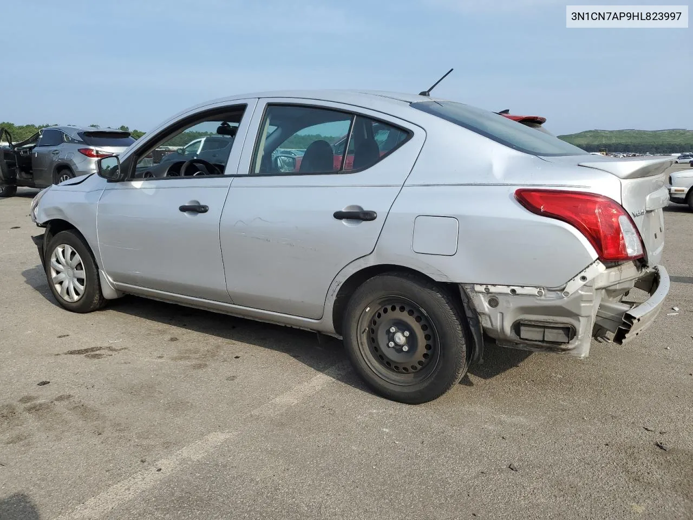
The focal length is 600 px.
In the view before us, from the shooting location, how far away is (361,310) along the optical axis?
3.45m

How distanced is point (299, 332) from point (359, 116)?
1879 millimetres

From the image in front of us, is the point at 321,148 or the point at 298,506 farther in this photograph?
the point at 321,148

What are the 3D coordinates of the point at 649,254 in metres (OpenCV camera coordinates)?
(1.65, -0.03, 3.25)

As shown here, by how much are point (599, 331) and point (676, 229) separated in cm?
901

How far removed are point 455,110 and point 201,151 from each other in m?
1.90

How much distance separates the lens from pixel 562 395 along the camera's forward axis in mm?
3539

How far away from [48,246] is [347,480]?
3.78 m

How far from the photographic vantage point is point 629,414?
3303 mm

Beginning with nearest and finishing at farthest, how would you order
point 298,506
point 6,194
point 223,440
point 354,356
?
point 298,506, point 223,440, point 354,356, point 6,194

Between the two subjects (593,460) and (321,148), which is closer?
(593,460)

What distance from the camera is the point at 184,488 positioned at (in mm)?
2580

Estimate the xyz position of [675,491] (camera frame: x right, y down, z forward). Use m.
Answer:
(1.42, 0.99, 2.57)

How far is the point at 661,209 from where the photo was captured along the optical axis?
3578 millimetres

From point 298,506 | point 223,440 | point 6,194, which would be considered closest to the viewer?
point 298,506

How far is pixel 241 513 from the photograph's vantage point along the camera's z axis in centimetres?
242

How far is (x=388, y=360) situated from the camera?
3.45 m

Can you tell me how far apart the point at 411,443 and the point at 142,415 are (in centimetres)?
147

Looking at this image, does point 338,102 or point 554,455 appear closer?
point 554,455

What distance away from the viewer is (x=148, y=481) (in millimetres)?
2623

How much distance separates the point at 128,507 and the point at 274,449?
0.72 metres

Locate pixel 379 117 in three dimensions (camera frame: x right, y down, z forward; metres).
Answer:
(0.19, -0.83, 3.48)

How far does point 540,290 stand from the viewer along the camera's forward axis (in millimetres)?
2912
